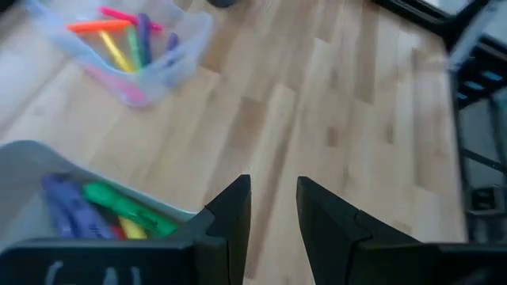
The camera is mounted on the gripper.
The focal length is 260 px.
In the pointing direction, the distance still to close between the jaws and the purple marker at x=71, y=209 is 11 cm.
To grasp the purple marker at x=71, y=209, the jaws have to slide left.
